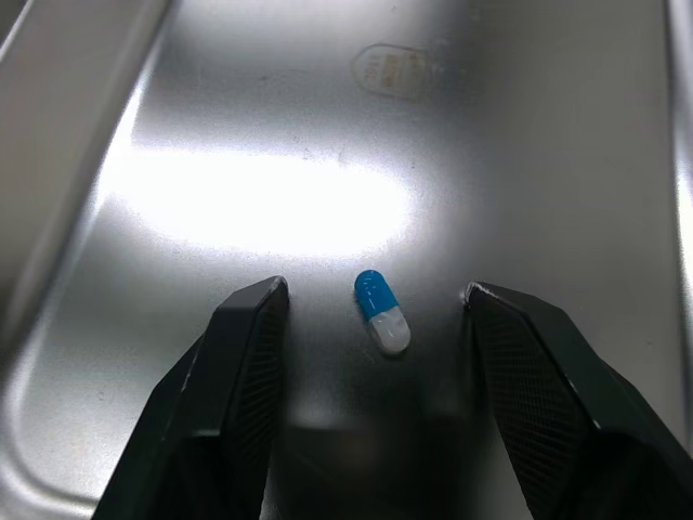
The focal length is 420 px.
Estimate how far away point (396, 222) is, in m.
0.11
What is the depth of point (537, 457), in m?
0.07
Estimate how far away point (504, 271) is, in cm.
10.9
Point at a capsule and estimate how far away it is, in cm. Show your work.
Location: (376, 300)
Edge pixels: (364, 272), (400, 352)
Apparent size = √((400 − 364)² + (352 − 272)²) = 88 px
True size ≈ 2.1 cm
Depth = focal length × true size / apparent size = 420 × 2.1 / 88 = 10.0 cm
